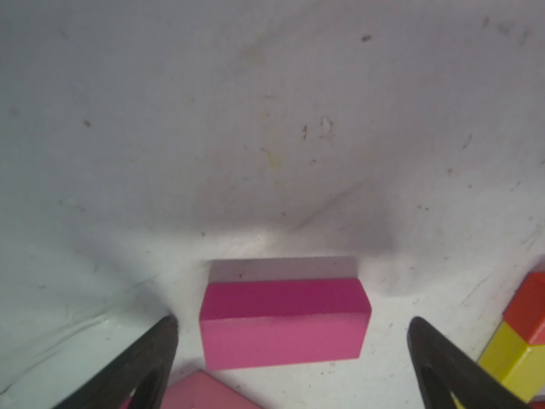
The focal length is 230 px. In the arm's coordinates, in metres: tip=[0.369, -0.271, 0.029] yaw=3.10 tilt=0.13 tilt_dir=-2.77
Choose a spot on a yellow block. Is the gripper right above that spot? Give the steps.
Yellow block: at (521, 364)
Spot straight below the gripper: (295, 330)
Offset right in the image ≈ 0.111 m
Offset up in the image ≈ -0.033 m
Image right, in the arm's axes = (cos(yaw), sin(yaw)) = (cos(3.10), sin(3.10)) = (-0.999, 0.042)
Image up, in the arm's axes = (-sin(yaw), cos(yaw)) = (-0.042, -0.999)
Move = offset right * image right + offset up * image up = 0.111 * (-0.999, 0.042) + (-0.033) * (-0.042, -0.999) = (-0.110, 0.038) m
Target = tip + move = (0.369, -0.271) + (-0.110, 0.038) = (0.259, -0.233) m
Length of the move = sqrt((-0.110)^2 + 0.038^2) = 0.116 m
Lined up (within 0.02 m)? 0.116 >= 0.02, so no
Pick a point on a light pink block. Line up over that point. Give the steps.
Light pink block: at (271, 323)
Spot straight below the gripper: (295, 330)
Offset right in the image ≈ -0.010 m
Offset up in the image ≈ 0.015 m
Image right, in the arm's axes = (cos(yaw), sin(yaw)) = (cos(3.10), sin(3.10)) = (-0.999, 0.042)
Image up, in the arm's axes = (-sin(yaw), cos(yaw)) = (-0.042, -0.999)
Move = offset right * image right + offset up * image up = -0.010 * (-0.999, 0.042) + 0.015 * (-0.042, -0.999) = (0.009, -0.015) m
Target = tip + move = (0.369, -0.271) + (0.009, -0.015) = (0.378, -0.286) m
Length of the move = sqrt(0.009^2 + (-0.015)^2) = 0.017 m
Lined up before the move (within 0.02 m)? 0.017 < 0.02, so yes
